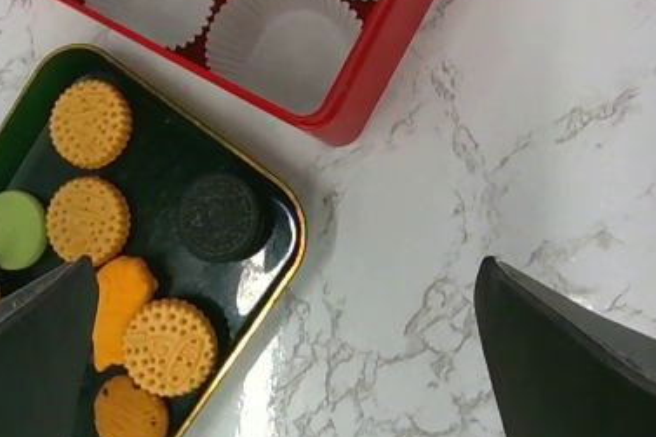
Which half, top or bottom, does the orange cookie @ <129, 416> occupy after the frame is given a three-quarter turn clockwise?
bottom
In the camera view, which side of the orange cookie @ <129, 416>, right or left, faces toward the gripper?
right
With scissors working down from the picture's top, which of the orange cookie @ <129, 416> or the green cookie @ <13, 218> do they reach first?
the green cookie
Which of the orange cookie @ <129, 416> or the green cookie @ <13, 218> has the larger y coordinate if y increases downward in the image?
the orange cookie
